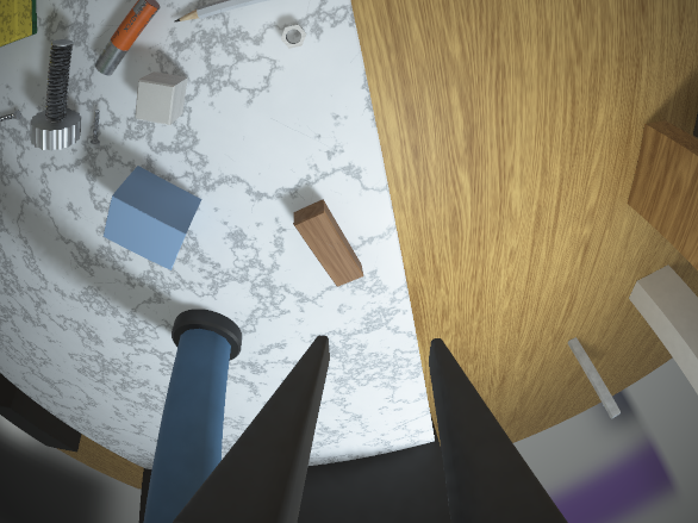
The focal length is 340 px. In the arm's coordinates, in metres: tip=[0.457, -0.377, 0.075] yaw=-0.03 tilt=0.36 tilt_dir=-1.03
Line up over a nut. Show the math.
Nut: at (293, 44)
Going straight down, the gripper lands at: (342, 172)
Error right in the image ≈ -0.032 m
Error up in the image ≈ 0.111 m
Image right, in the arm's axes = (cos(yaw), sin(yaw)) = (cos(-0.03), sin(-0.03)) = (1.000, -0.030)
Image up, in the arm's axes = (-sin(yaw), cos(yaw)) = (0.030, 1.000)
Move = error right × image right + error up × image up = -0.032 × (1.000, -0.030) + 0.111 × (0.030, 1.000) = (-0.029, 0.112) m
Target = tip + move = (0.457, -0.377) + (-0.029, 0.112) = (0.428, -0.265) m
Length of the move = √((-0.029)² + 0.112²) = 0.116 m
Already lined up (within 0.02 m)? 0.116 ≥ 0.02, so no
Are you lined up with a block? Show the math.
Block: at (328, 242)
Going straight down, the gripper lands at: (342, 172)
Error right in the image ≈ -0.017 m
Error up in the image ≈ -0.057 m
Image right, in the arm's axes = (cos(yaw), sin(yaw)) = (cos(-0.03), sin(-0.03)) = (1.000, -0.030)
Image up, in the arm's axes = (-sin(yaw), cos(yaw)) = (0.030, 1.000)
Move = error right × image right + error up × image up = -0.017 × (1.000, -0.030) + (-0.057) × (0.030, 1.000) = (-0.019, -0.056) m
Target = tip + move = (0.457, -0.377) + (-0.019, -0.056) = (0.438, -0.433) m
Length of the move = √((-0.019)² + (-0.056)²) = 0.059 m
Lined up (within 0.02 m)? 0.059 ≥ 0.02, so no
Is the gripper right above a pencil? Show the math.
Pencil: at (237, 2)
Going straight down, the gripper lands at: (342, 172)
Error right in the image ≈ -0.069 m
Error up in the image ≈ 0.146 m
Image right, in the arm's axes = (cos(yaw), sin(yaw)) = (cos(-0.03), sin(-0.03)) = (1.000, -0.030)
Image up, in the arm's axes = (-sin(yaw), cos(yaw)) = (0.030, 1.000)
Move = error right × image right + error up × image up = -0.069 × (1.000, -0.030) + 0.146 × (0.030, 1.000) = (-0.065, 0.148) m
Target = tip + move = (0.457, -0.377) + (-0.065, 0.148) = (0.392, -0.229) m
Length of the move = √((-0.065)² + 0.148²) = 0.162 m
Lined up (within 0.02 m)? 0.162 ≥ 0.02, so no
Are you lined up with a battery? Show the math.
Battery: at (126, 33)
Going straight down, the gripper lands at: (342, 172)
Error right in the image ≈ -0.153 m
Error up in the image ≈ 0.141 m
Image right, in the arm's axes = (cos(yaw), sin(yaw)) = (cos(-0.03), sin(-0.03)) = (1.000, -0.030)
Image up, in the arm's axes = (-sin(yaw), cos(yaw)) = (0.030, 1.000)
Move = error right × image right + error up × image up = -0.153 × (1.000, -0.030) + 0.141 × (0.030, 1.000) = (-0.149, 0.146) m
Target = tip + move = (0.457, -0.377) + (-0.149, 0.146) = (0.308, -0.231) m
Length of the move = √((-0.149)² + 0.146²) = 0.209 m
Lined up (within 0.02 m)? 0.209 ≥ 0.02, so no
